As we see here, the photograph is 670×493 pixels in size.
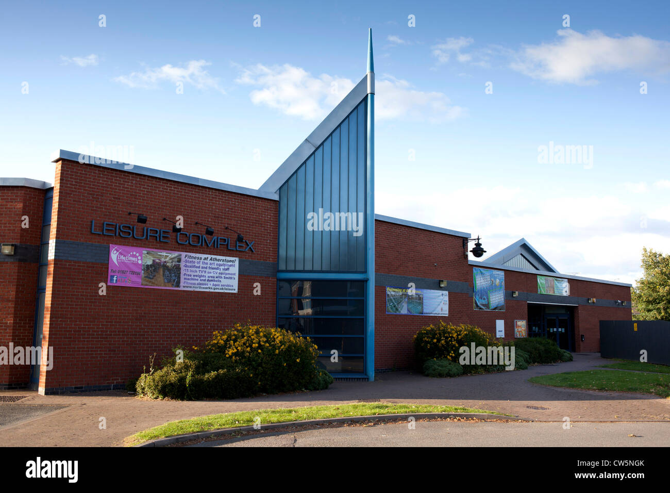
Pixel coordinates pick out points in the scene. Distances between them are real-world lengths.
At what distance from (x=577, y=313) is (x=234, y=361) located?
2751 cm

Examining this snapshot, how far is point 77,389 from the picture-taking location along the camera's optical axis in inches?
512

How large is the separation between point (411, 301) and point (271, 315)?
6.56 metres

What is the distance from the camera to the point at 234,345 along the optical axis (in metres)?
14.0

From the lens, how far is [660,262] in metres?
40.4

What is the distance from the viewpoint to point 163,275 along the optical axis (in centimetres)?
1487

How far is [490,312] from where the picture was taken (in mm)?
25984

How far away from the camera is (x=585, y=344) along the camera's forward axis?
33.3 meters

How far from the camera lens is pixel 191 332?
15250 millimetres

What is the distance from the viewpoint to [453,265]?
23.3 m

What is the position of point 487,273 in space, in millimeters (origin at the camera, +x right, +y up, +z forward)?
(7900, -1404, 26141)

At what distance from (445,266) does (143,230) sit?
44.0 ft

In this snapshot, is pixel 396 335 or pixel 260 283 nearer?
pixel 260 283

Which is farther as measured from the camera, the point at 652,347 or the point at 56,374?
the point at 652,347

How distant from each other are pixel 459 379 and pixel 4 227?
588 inches

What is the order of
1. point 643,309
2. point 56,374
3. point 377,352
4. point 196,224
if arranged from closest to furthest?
1. point 56,374
2. point 196,224
3. point 377,352
4. point 643,309

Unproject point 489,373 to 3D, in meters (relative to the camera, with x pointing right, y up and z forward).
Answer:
(5.92, -4.84, 19.27)

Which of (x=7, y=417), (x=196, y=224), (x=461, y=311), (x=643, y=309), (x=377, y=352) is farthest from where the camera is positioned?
(x=643, y=309)

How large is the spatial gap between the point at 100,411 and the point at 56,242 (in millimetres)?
4880

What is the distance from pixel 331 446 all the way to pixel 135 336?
8.47m

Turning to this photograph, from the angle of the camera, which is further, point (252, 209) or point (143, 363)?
point (252, 209)

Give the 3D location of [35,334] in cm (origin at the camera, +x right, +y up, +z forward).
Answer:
(-843, -249, 1417)

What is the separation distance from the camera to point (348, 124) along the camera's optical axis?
1870cm
